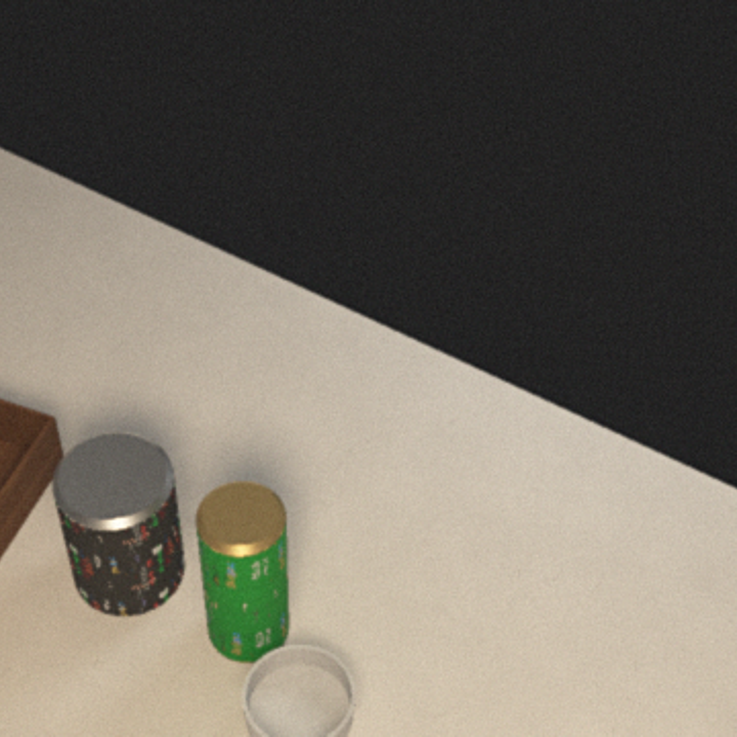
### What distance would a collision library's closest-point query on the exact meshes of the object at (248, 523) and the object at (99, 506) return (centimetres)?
Around 2.9 cm

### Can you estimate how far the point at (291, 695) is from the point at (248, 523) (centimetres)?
Around 13.8 cm

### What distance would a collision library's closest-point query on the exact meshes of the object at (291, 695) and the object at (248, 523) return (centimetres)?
Around 0.7 cm

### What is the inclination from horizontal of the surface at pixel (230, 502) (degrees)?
Around 0 deg

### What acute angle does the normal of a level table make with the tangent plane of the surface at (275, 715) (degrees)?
Around 90 deg

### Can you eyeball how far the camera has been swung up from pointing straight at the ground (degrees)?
Around 40 deg

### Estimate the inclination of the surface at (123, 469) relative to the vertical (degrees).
Around 90 deg

